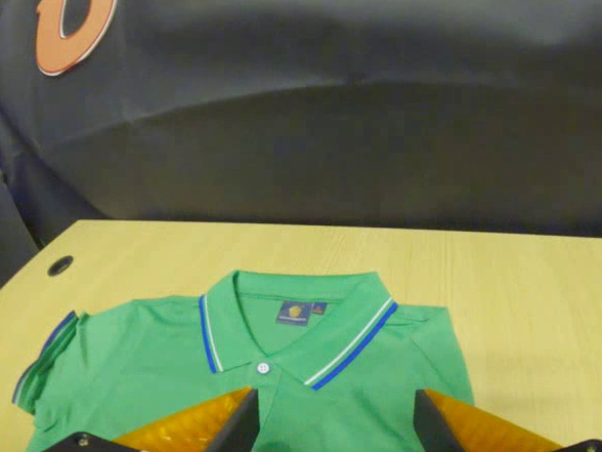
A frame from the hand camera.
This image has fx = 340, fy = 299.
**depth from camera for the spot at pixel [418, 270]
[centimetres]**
Around 29.6 centimetres.

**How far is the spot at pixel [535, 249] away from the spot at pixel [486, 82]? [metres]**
Best guess: 0.200 metres.

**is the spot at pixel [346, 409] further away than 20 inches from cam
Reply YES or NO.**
NO

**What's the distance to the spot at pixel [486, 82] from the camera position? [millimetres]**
It's roughly 236 millimetres from the lens.

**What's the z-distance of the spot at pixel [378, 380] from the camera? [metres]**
The camera is 0.200 metres from the spot at pixel [378, 380].

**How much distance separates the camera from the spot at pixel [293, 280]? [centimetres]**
Estimated at 30.8 centimetres.

